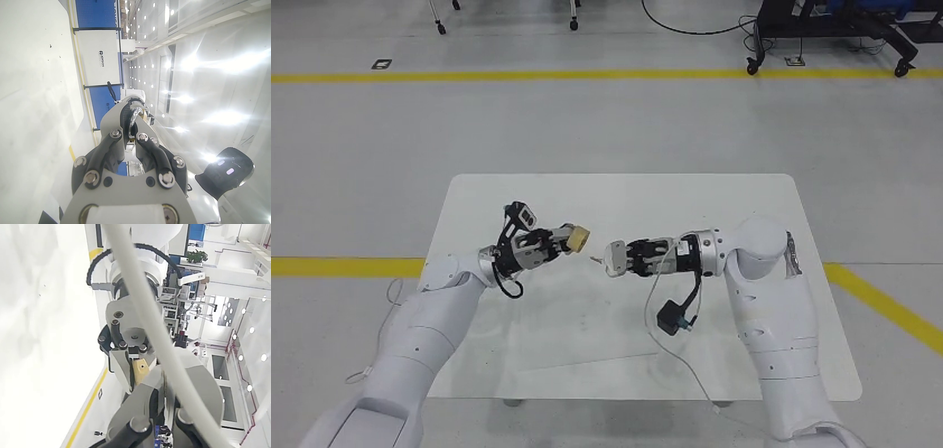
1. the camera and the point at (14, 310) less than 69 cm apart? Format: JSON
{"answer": true}
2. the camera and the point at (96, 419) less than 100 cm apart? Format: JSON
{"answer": false}
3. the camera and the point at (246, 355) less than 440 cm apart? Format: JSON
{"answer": false}
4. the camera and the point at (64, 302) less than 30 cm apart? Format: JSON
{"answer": false}
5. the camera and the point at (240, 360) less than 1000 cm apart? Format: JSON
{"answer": true}
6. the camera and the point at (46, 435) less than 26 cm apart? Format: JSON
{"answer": false}
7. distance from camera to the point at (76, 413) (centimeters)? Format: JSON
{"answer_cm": 59.0}
